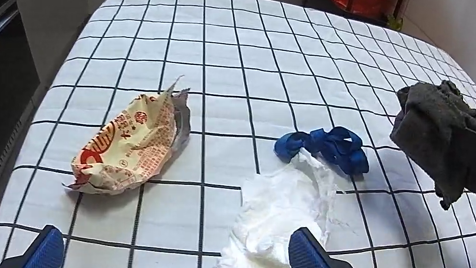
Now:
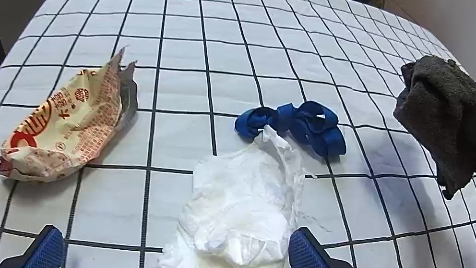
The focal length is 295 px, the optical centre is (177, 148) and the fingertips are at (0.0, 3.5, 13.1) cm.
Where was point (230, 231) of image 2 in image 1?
[275, 237]
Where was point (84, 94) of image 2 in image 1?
[142, 117]
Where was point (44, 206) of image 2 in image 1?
[110, 216]
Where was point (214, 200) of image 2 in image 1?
[260, 211]
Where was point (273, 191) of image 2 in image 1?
[309, 204]
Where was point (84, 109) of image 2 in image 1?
[143, 131]
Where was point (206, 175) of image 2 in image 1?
[252, 190]
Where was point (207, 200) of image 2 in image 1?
[255, 211]
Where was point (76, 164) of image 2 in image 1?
[139, 180]
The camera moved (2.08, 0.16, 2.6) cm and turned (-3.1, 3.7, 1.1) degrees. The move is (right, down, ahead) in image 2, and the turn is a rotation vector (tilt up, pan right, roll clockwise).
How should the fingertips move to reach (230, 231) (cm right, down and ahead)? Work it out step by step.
Same point in image 1: (275, 237)
Lens distortion: too large to triangulate
Depth by eye: about 12.5 cm
Right of the camera: about 2.3 cm
Down from the camera: about 3.7 cm
From the fingertips = (right, down, depth) - fingertips = (2.3, 3.7, 12.5) - (0.0, 3.5, 13.1) = (2.3, 0.2, -0.6) cm
Would closing now pinch that exact spot? maybe
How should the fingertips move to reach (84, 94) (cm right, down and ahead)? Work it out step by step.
Same point in image 1: (142, 117)
Lens distortion: too large to triangulate
Depth by eye: about 18.0 cm
Right of the camera: about -6.0 cm
Down from the camera: about -3.5 cm
From the fingertips = (right, down, depth) - fingertips = (-6.0, -3.5, 18.0) - (0.0, 3.5, 13.1) = (-6.0, -7.0, 4.9) cm
Would closing now pinch that exact spot? no
